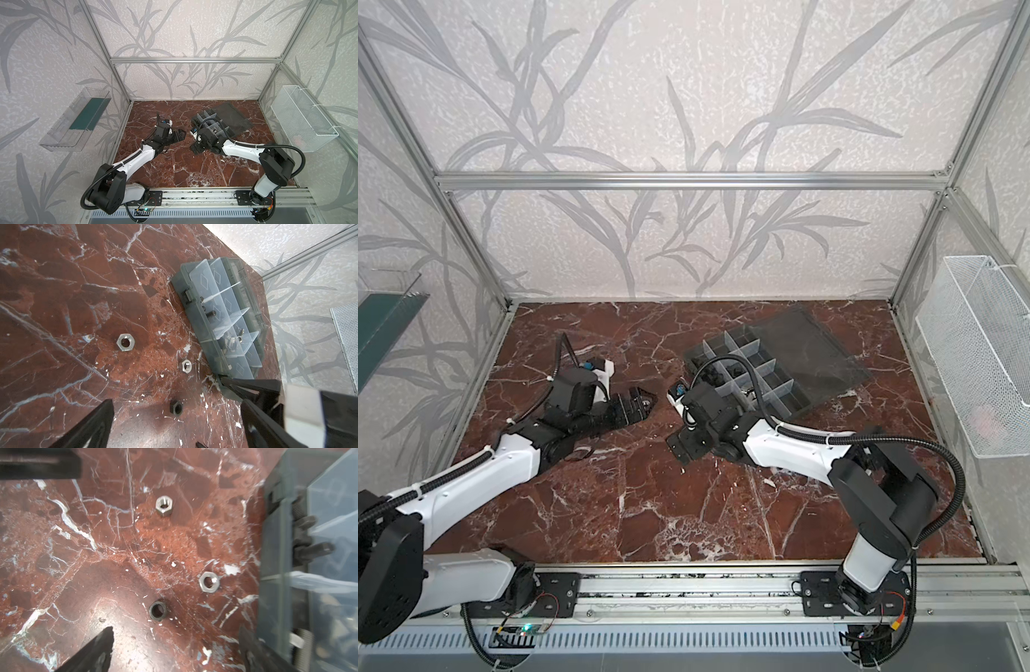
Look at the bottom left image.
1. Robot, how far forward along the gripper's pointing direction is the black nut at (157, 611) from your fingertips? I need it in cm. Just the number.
5.3
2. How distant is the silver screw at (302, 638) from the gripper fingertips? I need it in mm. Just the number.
148
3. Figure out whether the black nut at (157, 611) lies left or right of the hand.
left
